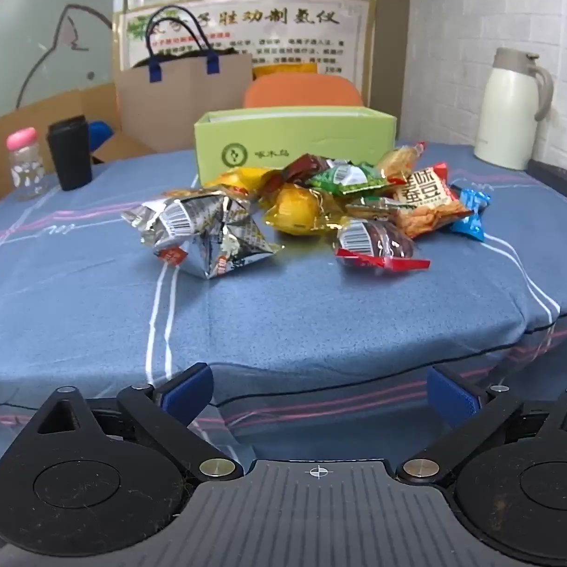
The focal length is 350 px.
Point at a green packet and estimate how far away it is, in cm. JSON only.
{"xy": [343, 180], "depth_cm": 30.4}
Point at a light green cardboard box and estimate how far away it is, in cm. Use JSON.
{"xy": [252, 136], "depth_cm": 42.7}
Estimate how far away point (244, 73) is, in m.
0.90
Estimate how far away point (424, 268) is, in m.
0.28
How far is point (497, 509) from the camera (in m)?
0.04
